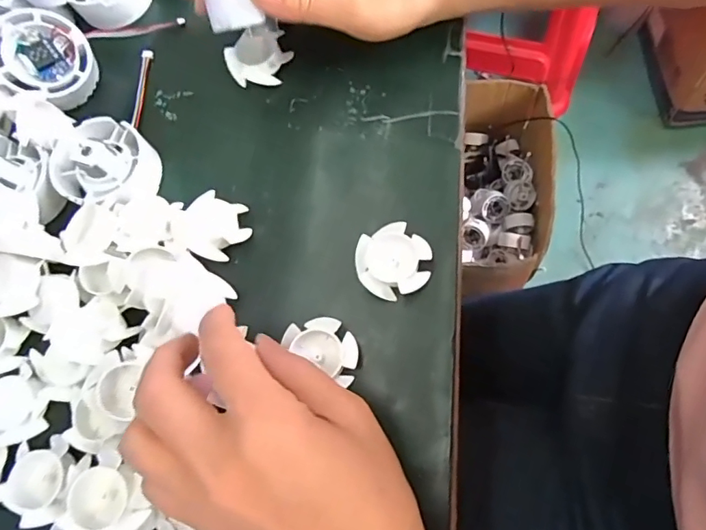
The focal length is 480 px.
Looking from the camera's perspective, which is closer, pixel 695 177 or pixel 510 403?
pixel 510 403

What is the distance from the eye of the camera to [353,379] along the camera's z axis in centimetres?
25.5

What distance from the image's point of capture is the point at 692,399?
0.27 m

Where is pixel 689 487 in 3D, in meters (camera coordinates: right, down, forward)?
(0.196, 0.129, 0.268)

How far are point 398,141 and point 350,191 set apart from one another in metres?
0.04

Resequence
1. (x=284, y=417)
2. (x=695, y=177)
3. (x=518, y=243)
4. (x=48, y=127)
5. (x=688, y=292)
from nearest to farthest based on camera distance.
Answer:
1. (x=284, y=417)
2. (x=48, y=127)
3. (x=688, y=292)
4. (x=518, y=243)
5. (x=695, y=177)

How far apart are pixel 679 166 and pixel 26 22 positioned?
1.16 metres

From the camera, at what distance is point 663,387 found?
35.1 cm

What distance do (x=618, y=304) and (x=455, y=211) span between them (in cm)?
23.0

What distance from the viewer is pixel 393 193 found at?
28.1cm

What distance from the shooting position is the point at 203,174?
307mm

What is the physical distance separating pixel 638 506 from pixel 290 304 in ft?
1.01

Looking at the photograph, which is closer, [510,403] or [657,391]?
[657,391]

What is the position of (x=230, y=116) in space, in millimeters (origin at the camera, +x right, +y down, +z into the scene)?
(-78, -96, 317)

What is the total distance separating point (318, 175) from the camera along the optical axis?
29.2cm

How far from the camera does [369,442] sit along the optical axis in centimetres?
19.4

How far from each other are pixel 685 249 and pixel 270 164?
99.9 cm

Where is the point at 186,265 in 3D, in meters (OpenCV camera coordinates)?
(-0.088, 0.000, 0.265)

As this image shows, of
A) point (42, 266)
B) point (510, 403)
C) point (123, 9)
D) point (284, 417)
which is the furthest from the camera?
point (510, 403)

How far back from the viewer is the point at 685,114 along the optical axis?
0.98 m

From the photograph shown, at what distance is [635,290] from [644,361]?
2.83 inches

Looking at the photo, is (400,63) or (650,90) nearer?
(400,63)

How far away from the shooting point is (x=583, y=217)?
3.302 feet
